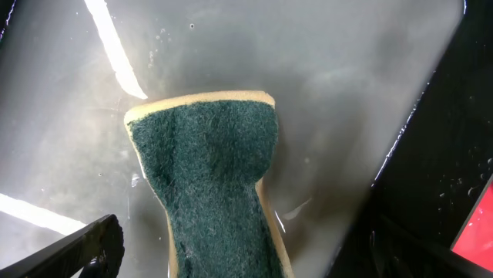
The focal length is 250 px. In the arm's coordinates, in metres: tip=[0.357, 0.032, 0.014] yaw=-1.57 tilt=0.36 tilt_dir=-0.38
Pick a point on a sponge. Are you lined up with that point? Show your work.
Sponge: pixel (202, 134)
Where the gripper would land: (244, 227)
Offset right in the image: about -0.015 m
Offset up in the image: about 0.036 m
Image right, in the arm's axes = (cos(yaw), sin(yaw)) = (cos(-1.57), sin(-1.57)) = (0.001, -1.000)
Image up, in the arm's axes = (-sin(yaw), cos(yaw)) = (1.000, 0.001)
Move = offset right * image right + offset up * image up = -0.015 * (0.001, -1.000) + 0.036 * (1.000, 0.001) = (0.036, 0.015) m
Goal = tip + move = (0.357, 0.032) + (0.036, 0.015) = (0.393, 0.047) m
Length of the move = sqrt(0.036^2 + 0.015^2) = 0.039 m
Lined up (within 0.02 m)? 0.039 >= 0.02, so no
